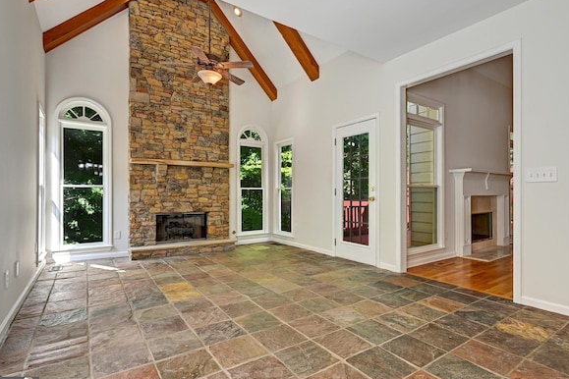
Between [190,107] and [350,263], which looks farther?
[190,107]

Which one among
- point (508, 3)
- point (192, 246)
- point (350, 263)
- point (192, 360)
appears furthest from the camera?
point (192, 246)

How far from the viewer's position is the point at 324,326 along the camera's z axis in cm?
238

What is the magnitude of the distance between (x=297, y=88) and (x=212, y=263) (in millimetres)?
3570

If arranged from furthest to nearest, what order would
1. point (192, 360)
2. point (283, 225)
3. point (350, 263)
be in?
point (283, 225) > point (350, 263) > point (192, 360)

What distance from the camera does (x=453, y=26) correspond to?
316cm

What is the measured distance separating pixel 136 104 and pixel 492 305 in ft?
18.3

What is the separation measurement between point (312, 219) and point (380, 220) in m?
1.58

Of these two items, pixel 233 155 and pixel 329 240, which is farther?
pixel 233 155

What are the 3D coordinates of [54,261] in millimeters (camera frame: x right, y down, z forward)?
(-3473, 1092, 4741)

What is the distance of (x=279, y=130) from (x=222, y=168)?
1.46m

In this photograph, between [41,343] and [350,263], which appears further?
[350,263]

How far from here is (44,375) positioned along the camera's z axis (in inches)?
70.8

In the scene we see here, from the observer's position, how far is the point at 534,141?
2.74 m

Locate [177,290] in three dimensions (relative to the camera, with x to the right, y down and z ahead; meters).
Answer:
(-1.16, 1.09, 3.36)

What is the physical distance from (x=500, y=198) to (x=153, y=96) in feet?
21.7

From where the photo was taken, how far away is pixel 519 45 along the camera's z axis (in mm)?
2805

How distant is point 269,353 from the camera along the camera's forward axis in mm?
1992

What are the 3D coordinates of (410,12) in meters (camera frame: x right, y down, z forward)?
(1.22, -1.72, 2.95)

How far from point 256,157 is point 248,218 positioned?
1.31 meters

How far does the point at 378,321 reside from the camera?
96.8 inches

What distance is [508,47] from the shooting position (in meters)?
2.88

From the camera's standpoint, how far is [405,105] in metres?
3.99
